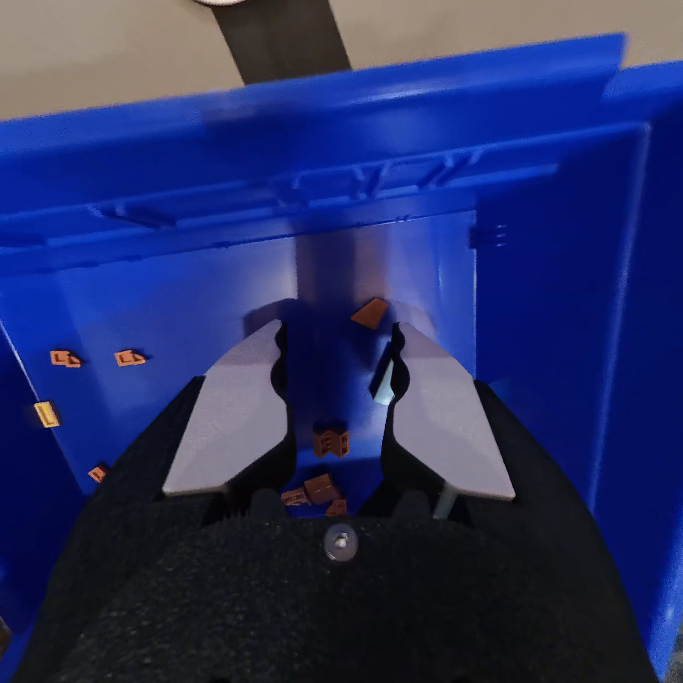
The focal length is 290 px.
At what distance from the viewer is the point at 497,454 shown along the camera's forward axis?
0.070m

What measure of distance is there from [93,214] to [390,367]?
0.136 m

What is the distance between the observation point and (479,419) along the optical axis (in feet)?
0.260

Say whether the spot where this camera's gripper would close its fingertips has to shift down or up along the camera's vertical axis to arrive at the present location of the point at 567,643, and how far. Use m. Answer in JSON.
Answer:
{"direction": "down", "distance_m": 0.051}

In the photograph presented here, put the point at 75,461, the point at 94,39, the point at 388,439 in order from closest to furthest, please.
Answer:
the point at 388,439, the point at 94,39, the point at 75,461

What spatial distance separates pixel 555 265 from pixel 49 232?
0.167 m

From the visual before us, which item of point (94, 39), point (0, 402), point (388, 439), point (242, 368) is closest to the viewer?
point (388, 439)

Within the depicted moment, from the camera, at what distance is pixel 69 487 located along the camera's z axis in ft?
0.616

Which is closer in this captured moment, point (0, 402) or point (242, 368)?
point (242, 368)

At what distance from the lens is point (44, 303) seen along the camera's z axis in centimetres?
15.5

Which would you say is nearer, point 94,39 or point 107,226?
point 107,226

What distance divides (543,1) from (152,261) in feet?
0.708

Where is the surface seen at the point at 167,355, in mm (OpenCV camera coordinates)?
(-100, 8, 165)

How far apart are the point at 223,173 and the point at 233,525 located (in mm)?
73

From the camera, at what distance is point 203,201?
81mm

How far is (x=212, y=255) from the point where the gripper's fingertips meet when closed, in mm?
77

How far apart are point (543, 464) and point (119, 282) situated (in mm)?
196

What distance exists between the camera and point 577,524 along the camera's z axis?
0.057 m

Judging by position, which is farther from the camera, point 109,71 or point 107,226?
point 109,71

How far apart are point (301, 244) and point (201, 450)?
111 millimetres

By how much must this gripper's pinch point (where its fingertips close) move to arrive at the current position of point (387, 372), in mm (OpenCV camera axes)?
(26, 26, 18)

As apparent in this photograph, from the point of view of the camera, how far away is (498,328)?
141 mm

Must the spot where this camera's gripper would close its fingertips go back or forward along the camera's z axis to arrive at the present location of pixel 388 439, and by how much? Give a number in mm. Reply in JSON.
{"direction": "back", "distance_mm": 70}

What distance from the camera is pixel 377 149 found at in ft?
0.209

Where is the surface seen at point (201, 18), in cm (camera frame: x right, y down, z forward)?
(-6.1, -14.0, 12.4)

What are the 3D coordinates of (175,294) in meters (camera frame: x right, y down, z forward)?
(-0.089, -0.025, 0.155)

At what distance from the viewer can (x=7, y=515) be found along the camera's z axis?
0.159 metres
